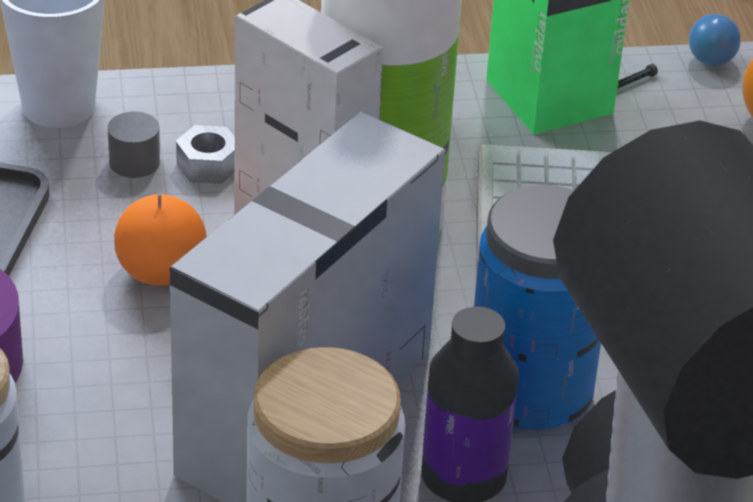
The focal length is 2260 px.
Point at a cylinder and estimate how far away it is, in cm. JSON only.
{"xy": [133, 144], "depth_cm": 154.0}
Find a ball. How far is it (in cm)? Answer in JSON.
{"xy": [714, 40], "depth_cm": 166.7}
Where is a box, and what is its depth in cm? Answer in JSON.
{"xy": [303, 286], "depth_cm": 124.5}
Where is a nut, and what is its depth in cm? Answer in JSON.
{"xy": [206, 154], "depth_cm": 154.9}
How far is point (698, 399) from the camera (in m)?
0.90
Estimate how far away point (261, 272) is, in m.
1.24
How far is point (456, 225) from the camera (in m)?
1.53
